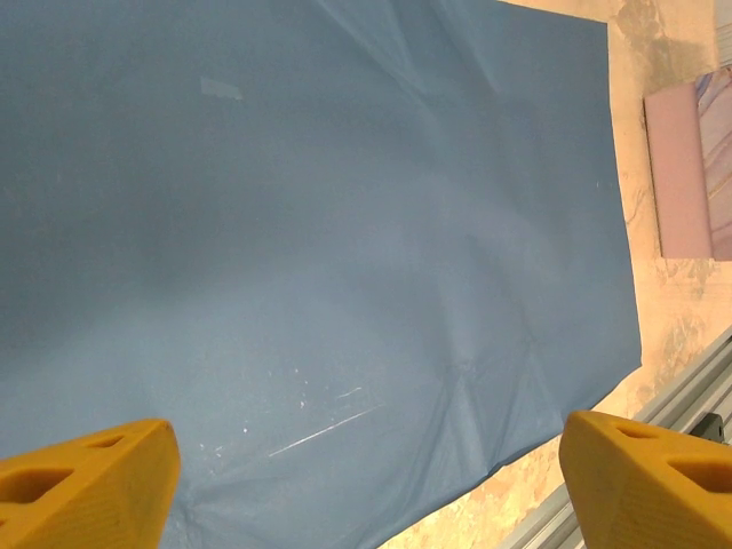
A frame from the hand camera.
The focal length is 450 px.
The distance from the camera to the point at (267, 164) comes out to 183 mm.
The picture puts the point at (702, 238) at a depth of 376 mm.
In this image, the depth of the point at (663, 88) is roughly 411 mm.
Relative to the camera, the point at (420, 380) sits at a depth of 230 mm.
